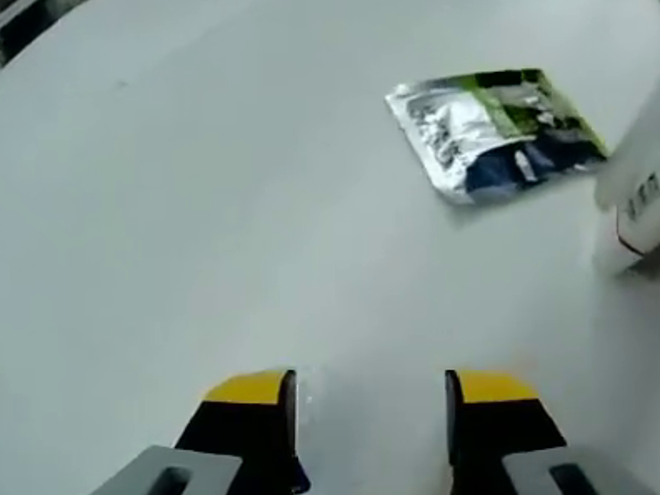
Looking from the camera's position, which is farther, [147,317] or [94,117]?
[94,117]

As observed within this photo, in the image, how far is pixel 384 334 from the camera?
0.17 m

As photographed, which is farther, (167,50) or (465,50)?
(167,50)

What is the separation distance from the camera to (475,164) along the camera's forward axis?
20.4 centimetres

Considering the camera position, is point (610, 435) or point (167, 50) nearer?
point (610, 435)

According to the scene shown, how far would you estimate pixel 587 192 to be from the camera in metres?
0.19

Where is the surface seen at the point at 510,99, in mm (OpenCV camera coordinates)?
(139, -114, 230)

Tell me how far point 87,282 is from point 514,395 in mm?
232

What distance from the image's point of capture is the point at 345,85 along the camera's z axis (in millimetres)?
250

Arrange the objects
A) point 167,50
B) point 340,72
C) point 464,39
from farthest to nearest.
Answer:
1. point 167,50
2. point 464,39
3. point 340,72

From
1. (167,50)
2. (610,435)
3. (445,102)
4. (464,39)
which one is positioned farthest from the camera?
(167,50)

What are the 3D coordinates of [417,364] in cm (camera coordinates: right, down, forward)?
(4.0, 5.5, 15.7)

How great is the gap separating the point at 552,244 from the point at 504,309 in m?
0.06

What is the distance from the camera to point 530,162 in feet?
0.66

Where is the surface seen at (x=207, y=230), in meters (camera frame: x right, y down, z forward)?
(-0.072, -0.009, 0.199)

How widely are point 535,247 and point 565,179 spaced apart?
0.07 meters

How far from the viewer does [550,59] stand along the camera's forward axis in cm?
26.5

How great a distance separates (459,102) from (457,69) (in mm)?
52

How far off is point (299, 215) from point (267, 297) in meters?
0.05

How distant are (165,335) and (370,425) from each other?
0.371 ft

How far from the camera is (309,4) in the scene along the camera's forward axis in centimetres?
33.1

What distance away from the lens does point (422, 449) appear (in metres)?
0.14

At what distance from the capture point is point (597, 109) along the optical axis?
0.755 feet
